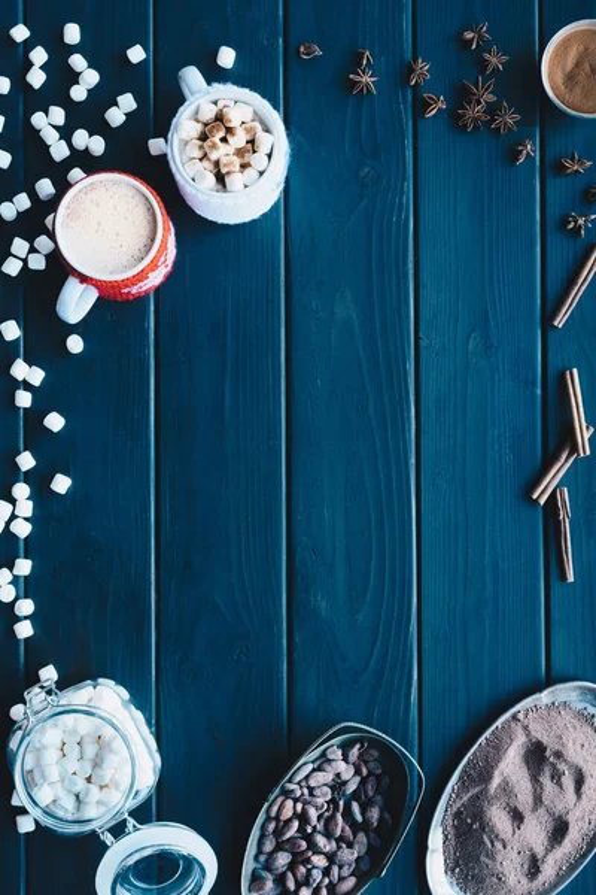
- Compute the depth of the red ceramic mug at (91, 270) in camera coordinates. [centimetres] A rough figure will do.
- 112 centimetres
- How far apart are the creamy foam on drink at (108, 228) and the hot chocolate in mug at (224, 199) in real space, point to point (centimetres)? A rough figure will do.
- 9 centimetres
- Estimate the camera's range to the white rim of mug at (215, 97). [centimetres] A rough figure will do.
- 114 centimetres
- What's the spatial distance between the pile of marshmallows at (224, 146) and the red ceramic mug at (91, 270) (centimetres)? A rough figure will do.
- 13 centimetres
